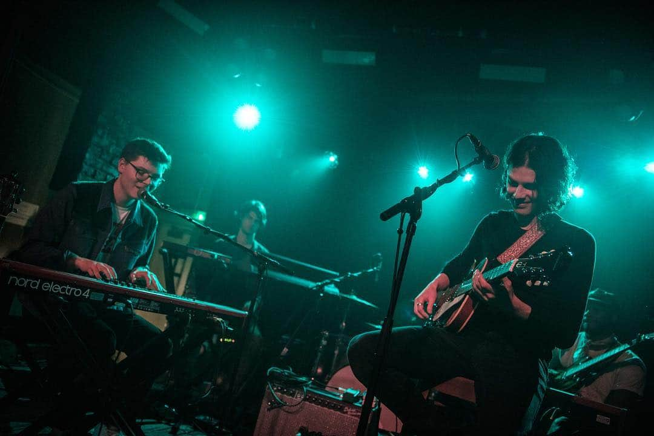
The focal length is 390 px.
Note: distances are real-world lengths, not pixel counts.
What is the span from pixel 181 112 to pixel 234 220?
9.08 feet

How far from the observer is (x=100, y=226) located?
11.5ft

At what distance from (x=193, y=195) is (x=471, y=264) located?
670 centimetres

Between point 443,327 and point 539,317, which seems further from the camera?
point 443,327

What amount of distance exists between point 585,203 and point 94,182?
7.66 meters

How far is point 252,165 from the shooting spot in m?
8.98

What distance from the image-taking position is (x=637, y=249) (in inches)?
258

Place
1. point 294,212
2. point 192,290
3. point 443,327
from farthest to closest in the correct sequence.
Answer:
point 294,212, point 192,290, point 443,327

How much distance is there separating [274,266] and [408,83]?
3801mm

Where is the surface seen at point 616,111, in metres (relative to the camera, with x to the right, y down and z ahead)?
(3.87, -1.42, 5.20)

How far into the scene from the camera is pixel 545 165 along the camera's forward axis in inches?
108

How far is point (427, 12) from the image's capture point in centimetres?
469

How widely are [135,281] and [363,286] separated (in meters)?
5.76

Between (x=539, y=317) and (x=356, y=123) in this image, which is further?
(x=356, y=123)

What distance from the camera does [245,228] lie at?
6945 mm

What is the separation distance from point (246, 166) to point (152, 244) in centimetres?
517

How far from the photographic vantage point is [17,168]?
14.8 feet

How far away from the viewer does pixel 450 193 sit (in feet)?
26.9

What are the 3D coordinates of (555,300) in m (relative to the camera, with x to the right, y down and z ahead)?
(1.33, 0.48, 2.27)

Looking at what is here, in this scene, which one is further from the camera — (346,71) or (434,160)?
(434,160)

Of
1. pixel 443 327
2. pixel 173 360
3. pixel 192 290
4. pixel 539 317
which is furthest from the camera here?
pixel 192 290

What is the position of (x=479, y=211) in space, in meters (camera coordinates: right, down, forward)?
(3.14, -0.14, 7.97)

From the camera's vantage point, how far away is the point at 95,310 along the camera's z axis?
320 centimetres
